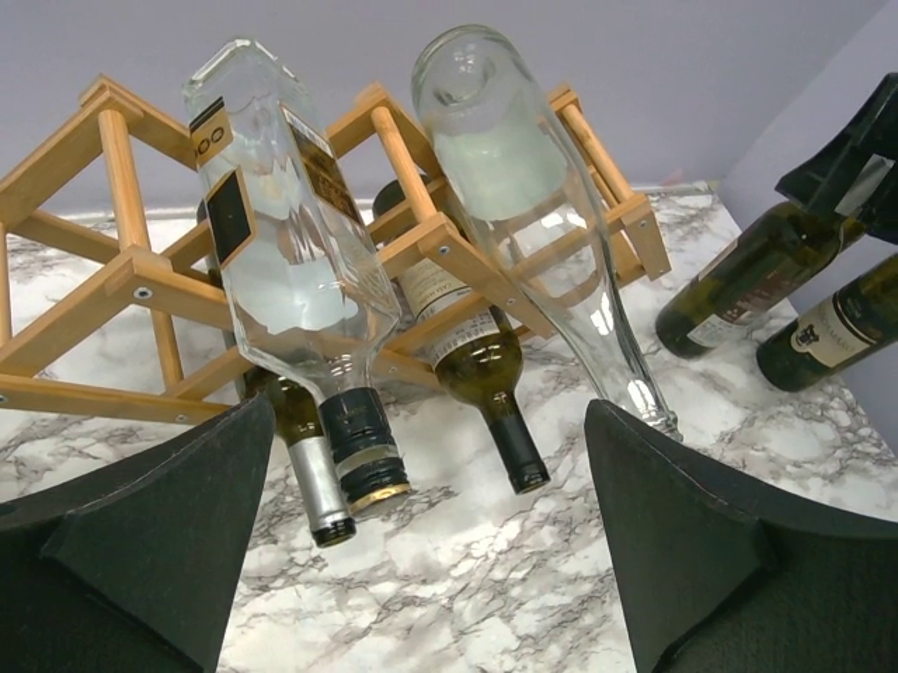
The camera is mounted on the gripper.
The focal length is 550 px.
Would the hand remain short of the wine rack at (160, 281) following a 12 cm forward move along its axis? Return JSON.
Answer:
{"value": false}
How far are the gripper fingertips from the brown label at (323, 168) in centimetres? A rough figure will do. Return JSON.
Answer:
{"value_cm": 20}
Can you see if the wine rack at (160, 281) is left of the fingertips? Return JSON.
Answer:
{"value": true}
